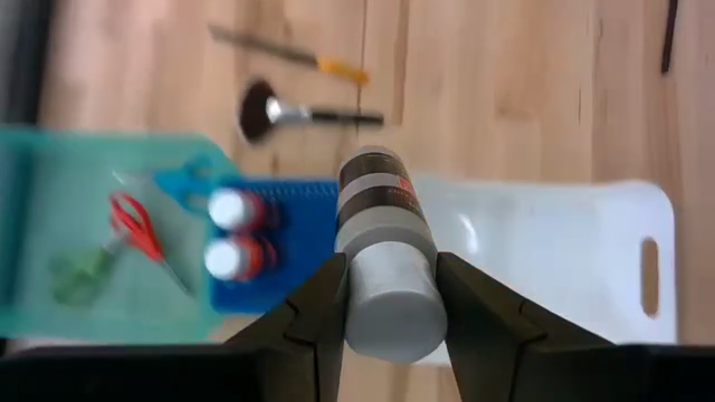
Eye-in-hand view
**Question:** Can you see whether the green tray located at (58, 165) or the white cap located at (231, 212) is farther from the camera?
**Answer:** green tray

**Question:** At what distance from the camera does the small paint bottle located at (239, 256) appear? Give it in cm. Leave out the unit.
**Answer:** 26.1

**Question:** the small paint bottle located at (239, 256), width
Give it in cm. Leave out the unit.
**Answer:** 3.4

